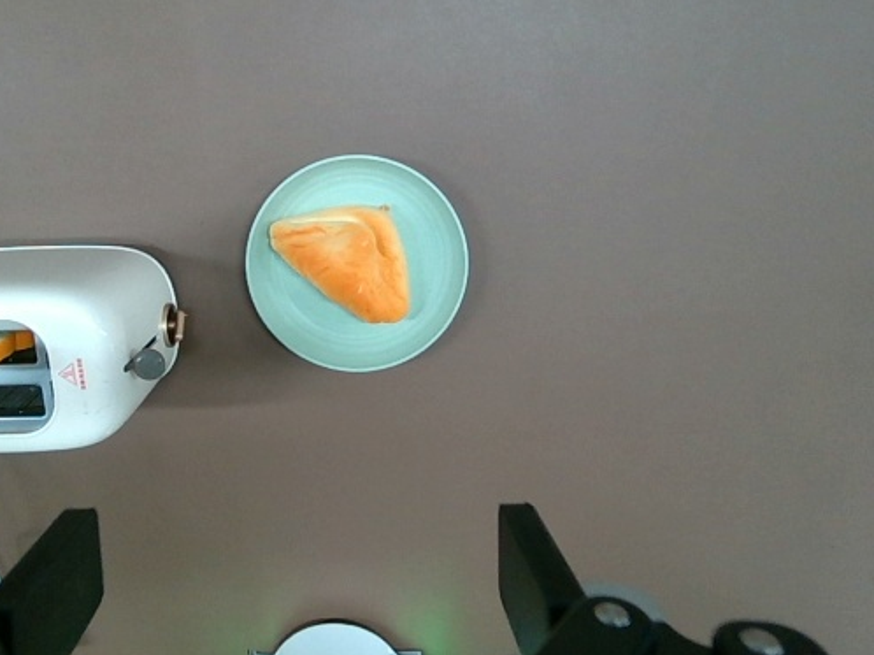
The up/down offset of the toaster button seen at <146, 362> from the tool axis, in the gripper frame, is 6.1 cm down.
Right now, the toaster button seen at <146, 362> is 37.6 cm from the gripper tips.
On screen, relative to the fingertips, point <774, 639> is lower.
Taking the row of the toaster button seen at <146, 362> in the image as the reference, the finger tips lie below it.
